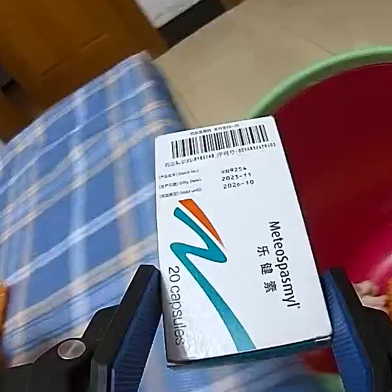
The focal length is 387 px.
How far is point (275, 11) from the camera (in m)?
1.619
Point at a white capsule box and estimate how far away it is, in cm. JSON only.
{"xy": [235, 242], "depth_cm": 12.1}
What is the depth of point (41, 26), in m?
1.778
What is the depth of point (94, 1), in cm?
173.7
